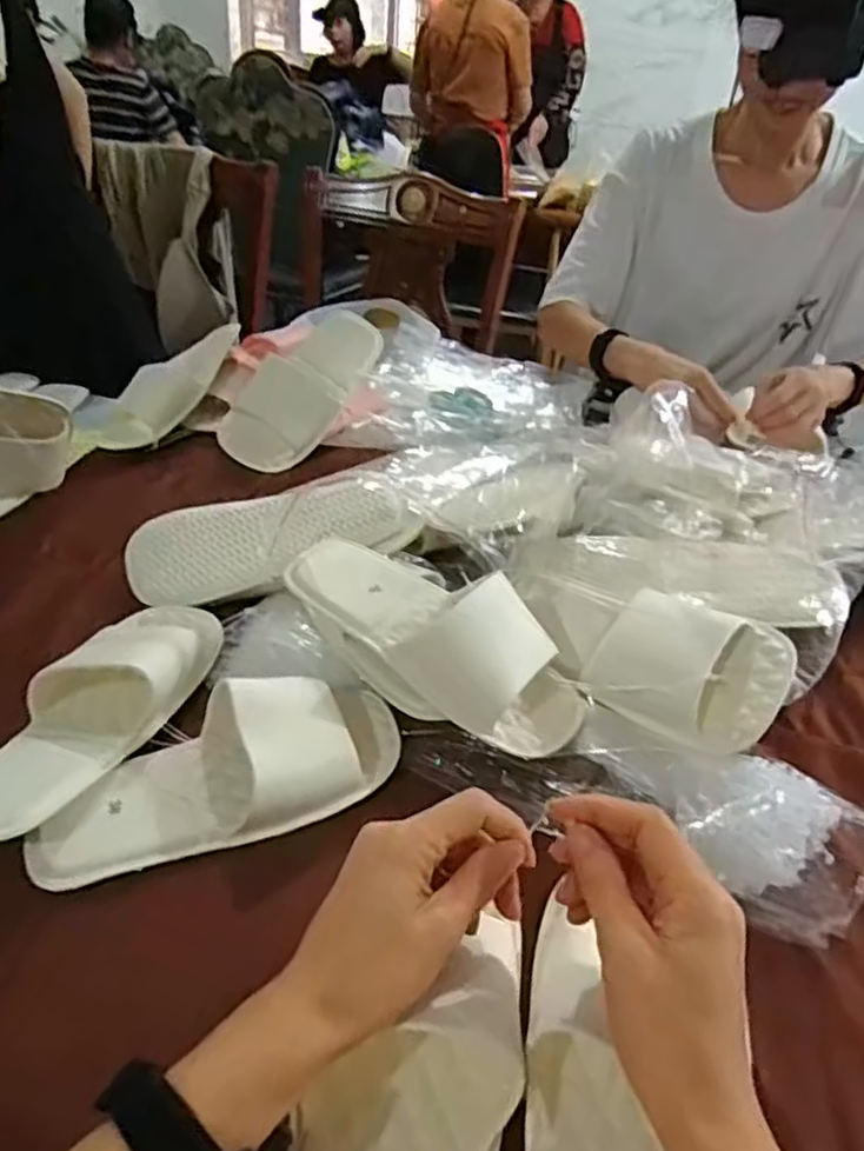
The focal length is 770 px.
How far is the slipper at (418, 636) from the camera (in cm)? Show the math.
Opposite edges: (286, 587), (584, 699)
True span across the view ~ 23.1 cm
Span in the image = sqrt((584 - 286)**2 + (699 - 587)**2) = 318 px
Depth = focal length * true span / span in the image = 770 * 23.1 / 318 = 55.9 cm
